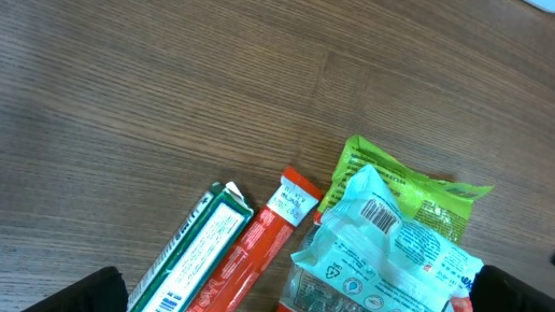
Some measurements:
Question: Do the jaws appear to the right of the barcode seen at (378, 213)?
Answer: no

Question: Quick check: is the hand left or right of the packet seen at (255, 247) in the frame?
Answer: right

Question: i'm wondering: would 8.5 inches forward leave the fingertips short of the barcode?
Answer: no

